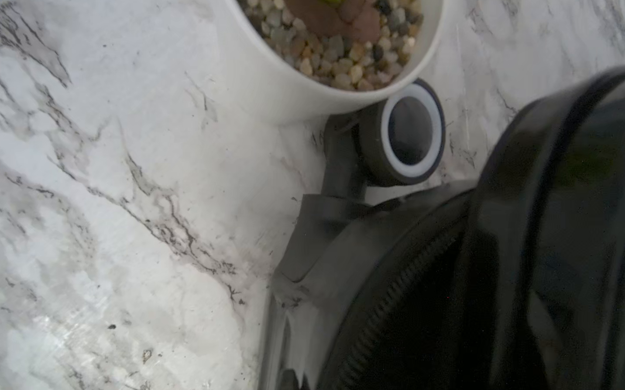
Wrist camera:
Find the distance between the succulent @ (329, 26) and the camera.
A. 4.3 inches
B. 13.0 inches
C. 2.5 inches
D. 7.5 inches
A. 4.3 inches

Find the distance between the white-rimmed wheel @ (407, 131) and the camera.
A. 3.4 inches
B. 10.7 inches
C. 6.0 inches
C. 6.0 inches

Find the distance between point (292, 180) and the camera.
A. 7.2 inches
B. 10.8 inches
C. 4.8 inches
A. 7.2 inches

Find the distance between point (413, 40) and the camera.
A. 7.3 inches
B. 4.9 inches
B. 4.9 inches

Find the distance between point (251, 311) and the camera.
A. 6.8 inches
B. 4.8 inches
A. 6.8 inches

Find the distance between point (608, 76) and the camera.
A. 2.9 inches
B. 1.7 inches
A. 2.9 inches

